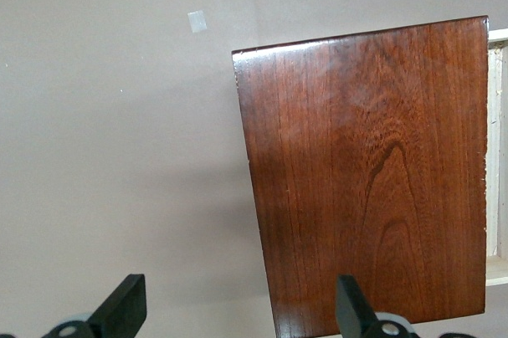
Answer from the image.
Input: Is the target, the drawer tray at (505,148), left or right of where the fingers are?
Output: right
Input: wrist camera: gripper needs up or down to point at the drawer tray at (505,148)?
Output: up
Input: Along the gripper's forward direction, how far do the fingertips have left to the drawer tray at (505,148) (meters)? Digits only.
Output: 0.267
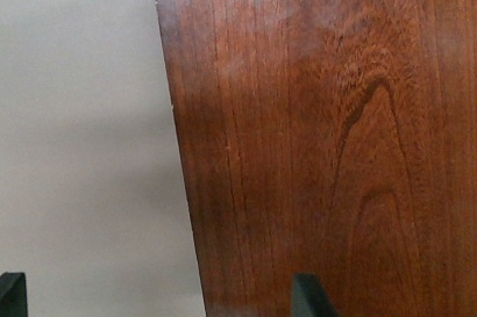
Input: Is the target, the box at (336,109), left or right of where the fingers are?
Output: right
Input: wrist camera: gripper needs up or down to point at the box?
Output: up
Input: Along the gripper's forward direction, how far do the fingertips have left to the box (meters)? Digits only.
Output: 0.182
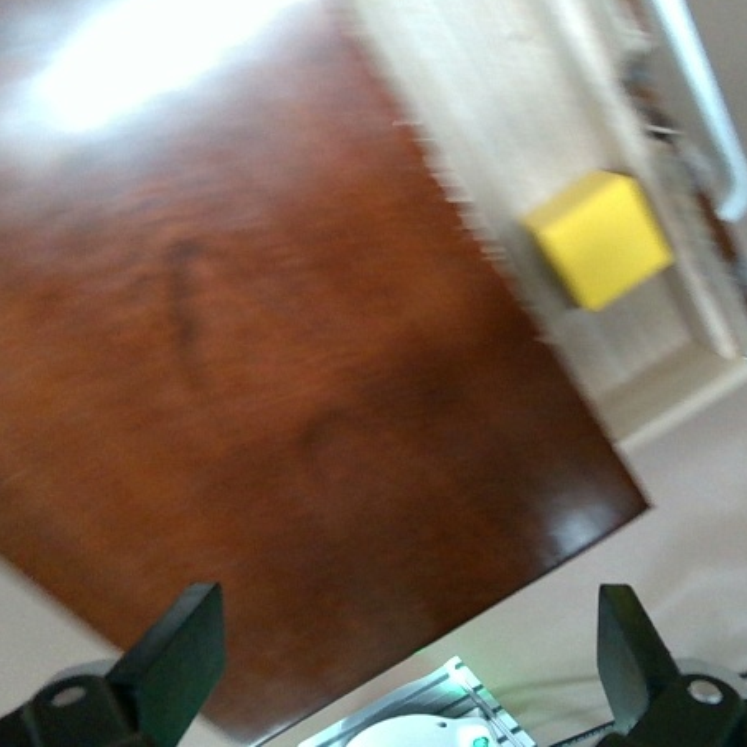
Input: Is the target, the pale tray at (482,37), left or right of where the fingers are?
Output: right
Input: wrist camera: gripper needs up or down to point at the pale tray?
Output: up
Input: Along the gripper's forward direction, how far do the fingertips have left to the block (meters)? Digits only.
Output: 0.154
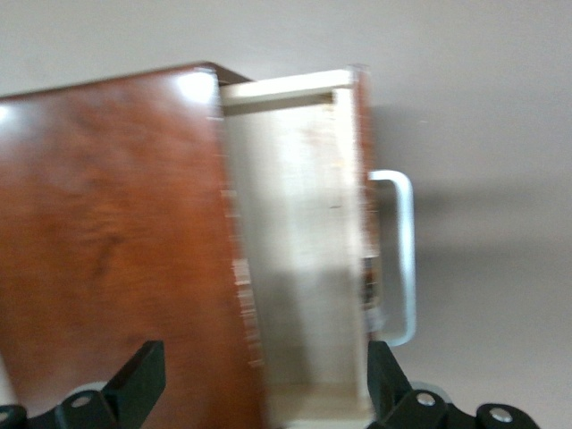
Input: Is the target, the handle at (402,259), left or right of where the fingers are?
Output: right
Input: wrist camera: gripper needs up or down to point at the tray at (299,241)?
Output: up
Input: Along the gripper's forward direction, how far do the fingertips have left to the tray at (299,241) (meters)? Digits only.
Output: 0.177
